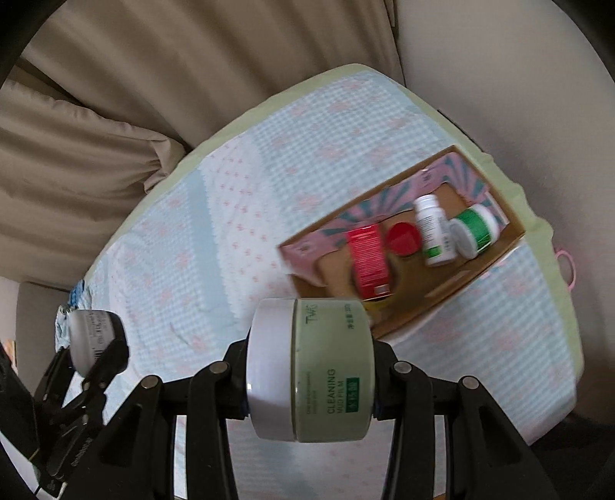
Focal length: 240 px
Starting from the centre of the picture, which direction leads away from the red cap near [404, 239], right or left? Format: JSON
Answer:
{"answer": "left"}
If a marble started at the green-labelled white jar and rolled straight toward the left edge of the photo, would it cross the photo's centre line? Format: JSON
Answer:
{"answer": "yes"}
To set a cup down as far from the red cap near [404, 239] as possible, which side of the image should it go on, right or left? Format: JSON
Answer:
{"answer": "left"}
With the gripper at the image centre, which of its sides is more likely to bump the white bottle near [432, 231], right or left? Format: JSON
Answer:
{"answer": "right"}
